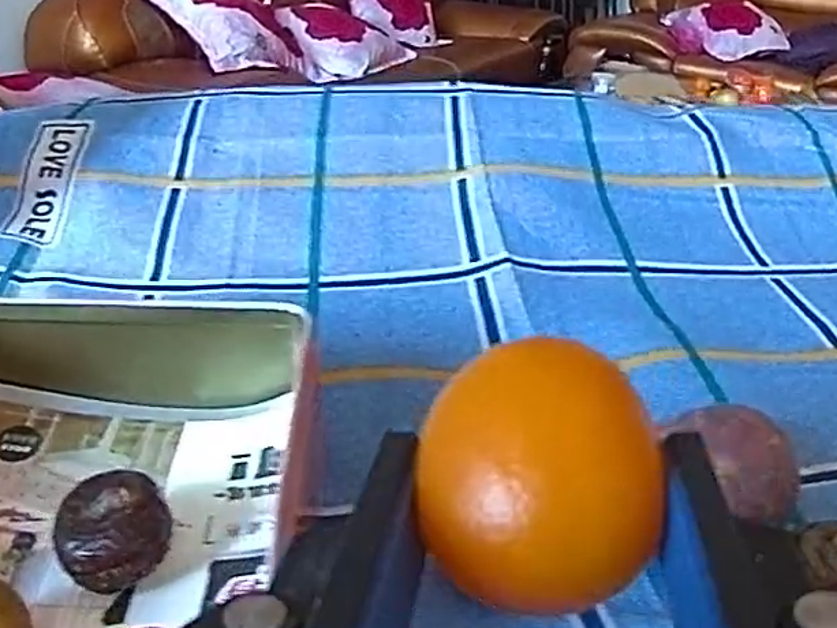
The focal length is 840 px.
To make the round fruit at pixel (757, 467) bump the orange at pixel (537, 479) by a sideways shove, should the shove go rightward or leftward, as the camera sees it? leftward
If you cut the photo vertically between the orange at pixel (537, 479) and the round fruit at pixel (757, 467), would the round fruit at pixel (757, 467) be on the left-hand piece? no
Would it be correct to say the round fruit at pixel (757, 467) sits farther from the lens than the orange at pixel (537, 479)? yes
